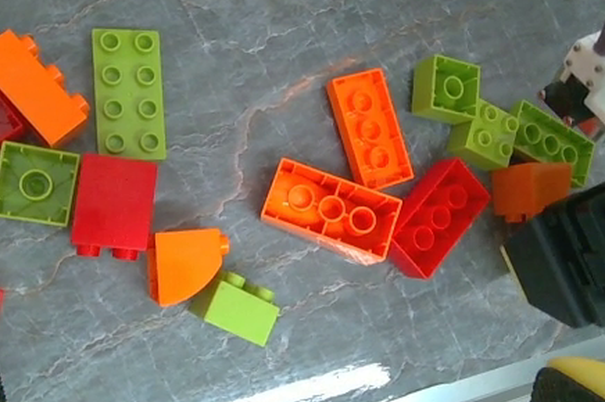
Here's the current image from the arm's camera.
**Question:** Coming at the lime green brick at 129,99 from the side opposite the gripper: is that from the right or left in the image?
**Answer:** left

**Question:** Which of the gripper's sides, right or left, faces the lime green brick at 129,99 from the wrist camera's view?
**Answer:** left

